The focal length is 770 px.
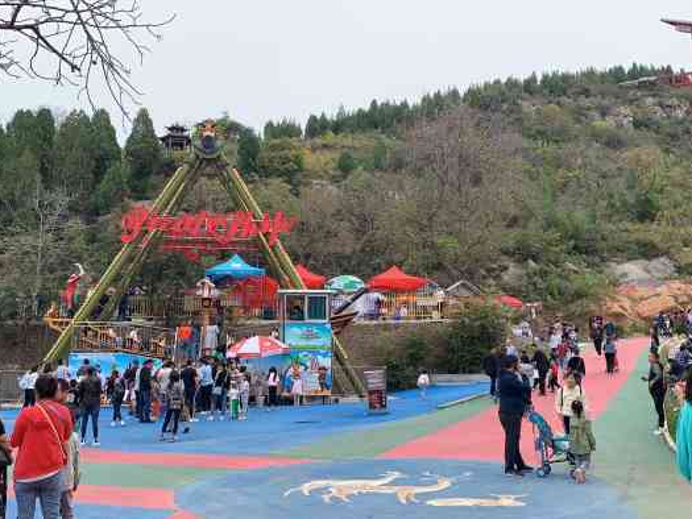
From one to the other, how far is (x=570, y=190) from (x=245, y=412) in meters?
51.9

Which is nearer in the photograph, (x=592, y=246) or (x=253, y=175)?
(x=592, y=246)

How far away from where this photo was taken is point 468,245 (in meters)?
42.7

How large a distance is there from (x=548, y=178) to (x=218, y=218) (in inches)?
1927

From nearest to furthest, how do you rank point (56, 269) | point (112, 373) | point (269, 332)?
1. point (112, 373)
2. point (269, 332)
3. point (56, 269)

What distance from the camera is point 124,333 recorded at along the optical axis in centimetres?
2600

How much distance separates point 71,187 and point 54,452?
56641 mm

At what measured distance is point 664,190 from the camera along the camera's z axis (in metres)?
64.1

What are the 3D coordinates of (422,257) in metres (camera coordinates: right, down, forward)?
(4.22, -0.11, 42.63)

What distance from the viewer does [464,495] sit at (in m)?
9.93

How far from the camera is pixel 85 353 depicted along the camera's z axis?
942 inches

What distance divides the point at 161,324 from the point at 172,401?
56.6ft

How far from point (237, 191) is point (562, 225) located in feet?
111

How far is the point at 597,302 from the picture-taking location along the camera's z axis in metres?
46.1

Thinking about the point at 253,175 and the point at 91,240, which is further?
the point at 253,175

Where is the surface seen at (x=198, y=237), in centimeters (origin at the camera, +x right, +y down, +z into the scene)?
(-515, -76, 2674)

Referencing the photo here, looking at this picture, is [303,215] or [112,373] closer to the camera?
[112,373]

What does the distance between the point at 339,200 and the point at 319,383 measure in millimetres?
23830

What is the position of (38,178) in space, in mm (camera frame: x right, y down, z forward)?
(-20850, -5505, 51844)

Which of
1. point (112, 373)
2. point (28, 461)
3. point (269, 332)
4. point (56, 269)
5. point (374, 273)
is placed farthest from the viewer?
point (374, 273)

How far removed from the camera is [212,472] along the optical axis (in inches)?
487

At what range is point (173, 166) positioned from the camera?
218 ft

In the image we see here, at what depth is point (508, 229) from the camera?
167 feet
